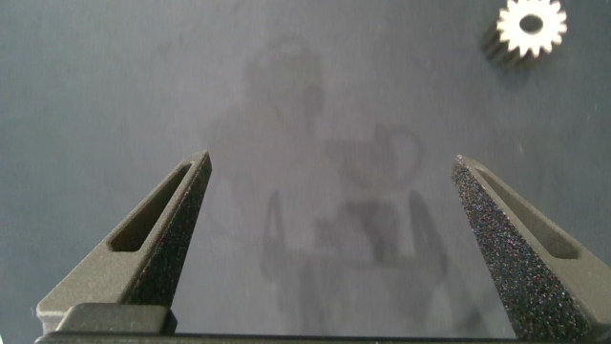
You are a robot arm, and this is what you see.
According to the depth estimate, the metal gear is 21 cm from the camera.
